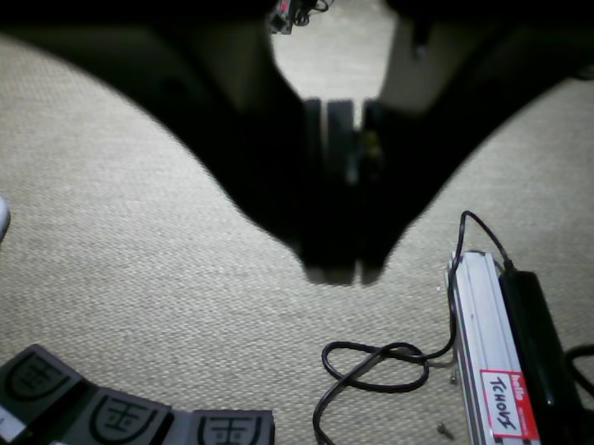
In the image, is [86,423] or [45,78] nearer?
[86,423]

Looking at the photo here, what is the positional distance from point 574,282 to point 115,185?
0.815 metres

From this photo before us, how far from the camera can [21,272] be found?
71.9 centimetres

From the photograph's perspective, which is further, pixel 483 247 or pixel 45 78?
pixel 45 78

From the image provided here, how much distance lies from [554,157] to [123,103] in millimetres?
958

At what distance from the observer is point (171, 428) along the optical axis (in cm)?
53.3

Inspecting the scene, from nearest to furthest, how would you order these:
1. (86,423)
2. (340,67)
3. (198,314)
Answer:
(86,423)
(198,314)
(340,67)

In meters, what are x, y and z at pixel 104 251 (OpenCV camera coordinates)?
(-0.310, 0.047, 0.744)

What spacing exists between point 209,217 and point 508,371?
1.726 ft

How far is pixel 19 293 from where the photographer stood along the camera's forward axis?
693mm

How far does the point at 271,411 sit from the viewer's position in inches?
20.76

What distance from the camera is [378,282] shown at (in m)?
0.691

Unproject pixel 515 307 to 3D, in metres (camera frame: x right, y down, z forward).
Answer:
(0.290, 0.113, 0.566)

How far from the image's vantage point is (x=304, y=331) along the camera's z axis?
2.092ft

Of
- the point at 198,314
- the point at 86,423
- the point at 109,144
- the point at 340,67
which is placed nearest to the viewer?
the point at 86,423

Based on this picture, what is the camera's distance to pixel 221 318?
0.655 m

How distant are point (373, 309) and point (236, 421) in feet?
0.826

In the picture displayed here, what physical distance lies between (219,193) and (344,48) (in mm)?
682

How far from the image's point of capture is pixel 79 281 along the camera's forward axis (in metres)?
0.705

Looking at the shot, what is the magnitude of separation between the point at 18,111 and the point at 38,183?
26.8 cm

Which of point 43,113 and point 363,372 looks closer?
point 363,372

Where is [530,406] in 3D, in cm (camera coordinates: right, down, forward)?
(26.5, 21.0, 49.1)

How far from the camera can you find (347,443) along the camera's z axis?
0.538m
